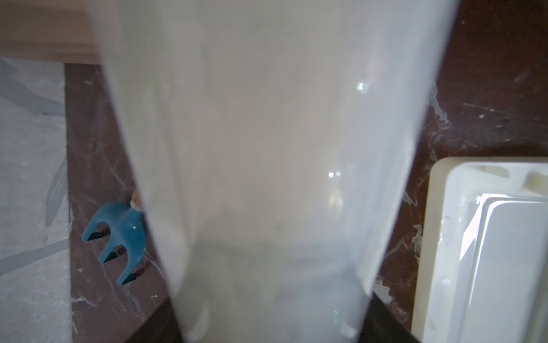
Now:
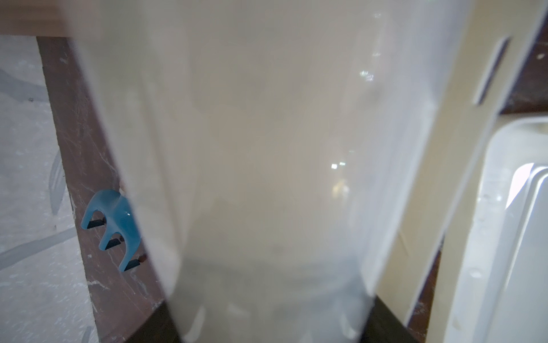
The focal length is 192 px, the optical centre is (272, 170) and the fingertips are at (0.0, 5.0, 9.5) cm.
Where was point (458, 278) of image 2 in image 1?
[431, 285]
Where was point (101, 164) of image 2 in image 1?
[110, 178]
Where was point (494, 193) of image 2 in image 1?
[455, 215]
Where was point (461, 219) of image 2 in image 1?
[431, 235]
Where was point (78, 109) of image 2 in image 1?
[95, 126]
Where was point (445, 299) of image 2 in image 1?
[423, 305]
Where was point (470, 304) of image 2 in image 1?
[442, 309]
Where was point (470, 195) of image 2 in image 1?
[436, 216]
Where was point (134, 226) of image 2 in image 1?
[139, 238]
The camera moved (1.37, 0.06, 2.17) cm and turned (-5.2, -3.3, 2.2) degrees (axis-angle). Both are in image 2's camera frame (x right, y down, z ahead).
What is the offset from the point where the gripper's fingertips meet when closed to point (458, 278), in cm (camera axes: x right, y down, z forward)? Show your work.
In image 1: (431, 285)
Lens distortion: small
Without the rotation = (431, 285) rotated by (5.2, 3.3, -2.2) degrees = (446, 261)
Shift in y = 261 − 278 = -17 px
Pixels from centre = 261 − 170 = 91 px
Depth = (focal length × move down − pixels from centre × move ahead) / shift = (192 × 0.06 − 91 × 2.17) / (-17) = (11.52 − 197.47) / (-17) = -185.95 / (-17) = 10.9 cm
Right of the camera ≈ 10.6 cm
Down from the camera ≈ 5.7 cm
From the fingertips = (right, down, depth) − fingertips = (10.6, 5.7, 10.9) − (0.0, 5.0, 9.5) = (10.6, 0.7, 1.4) cm
Between the fingers? no
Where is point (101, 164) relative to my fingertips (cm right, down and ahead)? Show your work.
In image 1: (110, 178)
Lens distortion: small
Without the rotation = (110, 178) rotated by (5.2, 3.3, -2.2) degrees = (128, 166)
Shift in x = 128 − 101 = 27 px
Pixels from centre = 128 − 272 = -144 px
Depth = (focal length × move right − pixels from centre × move ahead) / shift = (192 × 1.37 − (-144) × 2.17) / 27 = (263.04 − (-312.48)) / 27 = 575.52 / 27 = 21.3 cm
Right of the camera = (x − centre x) × depth / focal length = (101 − 272) × 21.3 / 192 = -19.0 cm
Down from the camera = (y − centre y) × depth / focal length = (164 − 170) × 21.3 / 192 = -0.7 cm
From the fingertips = (right, down, depth) − fingertips = (-19.0, -0.7, 21.3) − (0.0, 5.0, 9.5) = (-19.0, -5.7, 11.8) cm
Between the fingers? no
